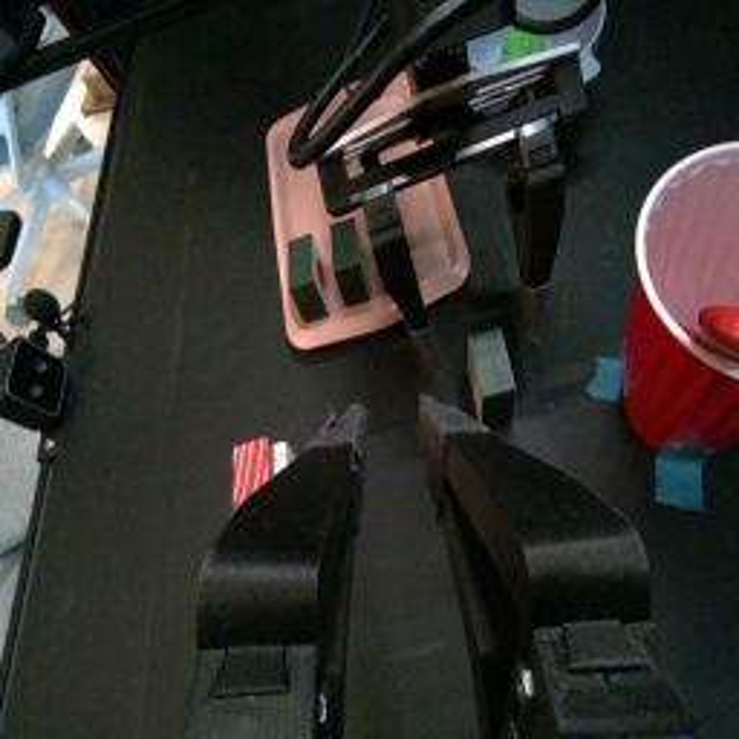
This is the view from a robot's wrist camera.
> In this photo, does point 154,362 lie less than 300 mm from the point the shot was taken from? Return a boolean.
false
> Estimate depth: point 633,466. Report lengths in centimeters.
28.7
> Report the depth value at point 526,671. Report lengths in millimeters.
62
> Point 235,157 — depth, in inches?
19.9
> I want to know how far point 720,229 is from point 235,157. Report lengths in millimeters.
446
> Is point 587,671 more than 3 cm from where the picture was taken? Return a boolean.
true
